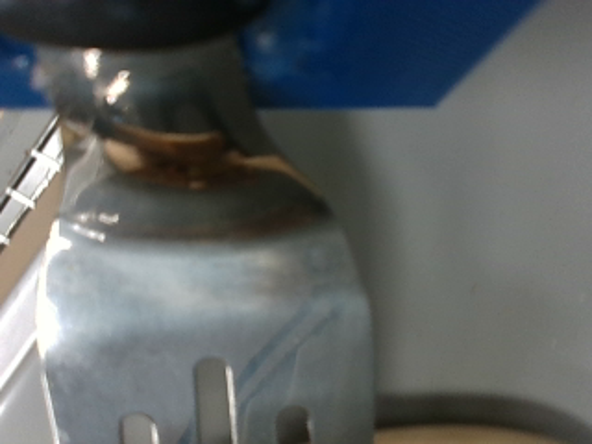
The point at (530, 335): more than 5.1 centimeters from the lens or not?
yes
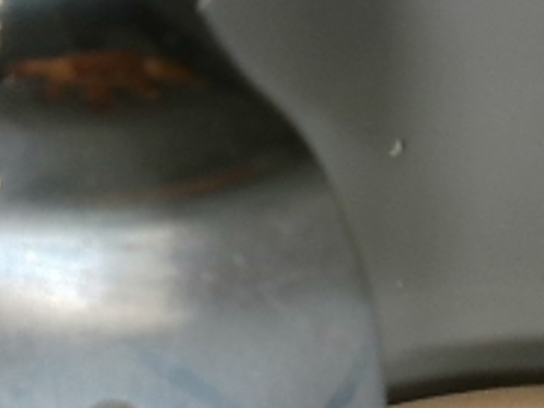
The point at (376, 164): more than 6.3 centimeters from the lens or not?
yes
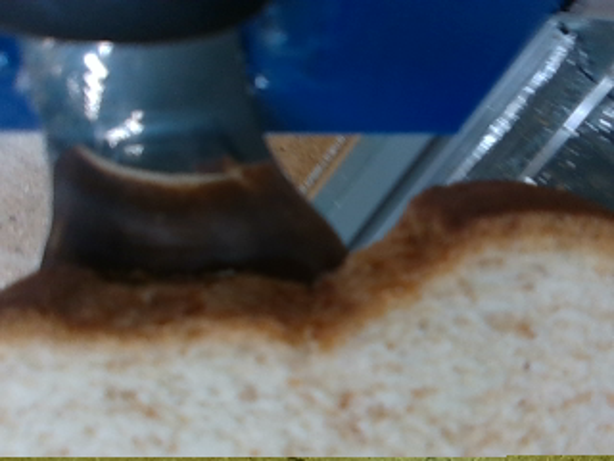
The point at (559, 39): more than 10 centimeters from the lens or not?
yes
